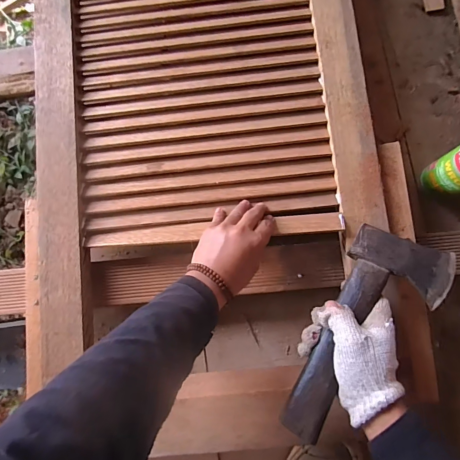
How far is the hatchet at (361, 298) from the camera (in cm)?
39.8
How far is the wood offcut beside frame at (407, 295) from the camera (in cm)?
47.1
